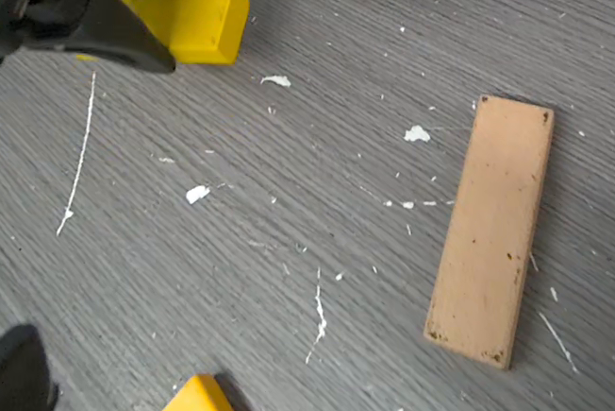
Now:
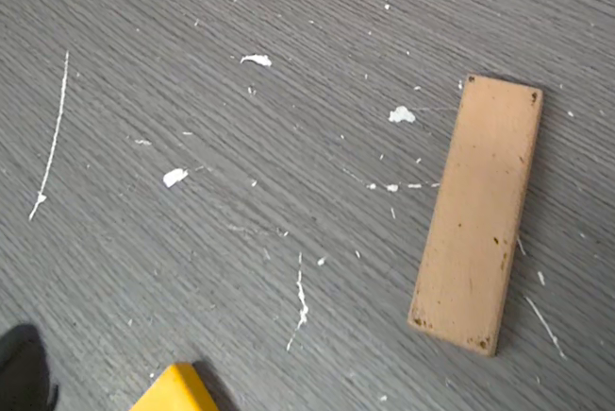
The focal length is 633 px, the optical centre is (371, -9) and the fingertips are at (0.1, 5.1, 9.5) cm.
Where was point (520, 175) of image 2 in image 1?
[533, 192]
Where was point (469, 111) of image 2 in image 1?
[482, 131]
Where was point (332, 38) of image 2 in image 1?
[349, 59]
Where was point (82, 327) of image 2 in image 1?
[107, 340]
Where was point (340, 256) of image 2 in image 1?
[357, 271]
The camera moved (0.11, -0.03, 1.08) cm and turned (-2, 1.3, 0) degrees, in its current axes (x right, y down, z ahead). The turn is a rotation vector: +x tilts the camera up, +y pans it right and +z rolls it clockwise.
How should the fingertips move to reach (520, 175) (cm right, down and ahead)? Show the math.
Same point in image 1: (533, 192)
Lens distortion: small
With the camera's turn undone = (533, 192) rotated by (2, -1.3, 0) degrees = (516, 167)
Disparity in y = 167 - 175 = -8 px, too small to triangulate
Estimated depth ~ 23.3 cm
Right of the camera ~ 5.5 cm
Down from the camera ~ 6.3 cm
Offset = (right, down, depth) - fingertips = (5.5, 6.3, 23.3) - (0.1, 5.1, 9.5) = (5.4, 1.2, 13.8) cm
If I closed now, would that point be between the fingertips? no
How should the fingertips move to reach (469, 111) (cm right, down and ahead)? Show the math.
Same point in image 1: (482, 131)
Lens distortion: small
With the camera's turn undone = (482, 131) rotated by (2, -1.3, 0) degrees = (467, 108)
Disparity in y = 108 - 111 = -3 px, too small to triangulate
Estimated depth ~ 24.8 cm
Right of the camera ~ 3.8 cm
Down from the camera ~ 4.4 cm
Offset = (right, down, depth) - fingertips = (3.8, 4.4, 24.8) - (0.1, 5.1, 9.5) = (3.7, -0.7, 15.3) cm
If I closed now, would that point be between the fingertips? no
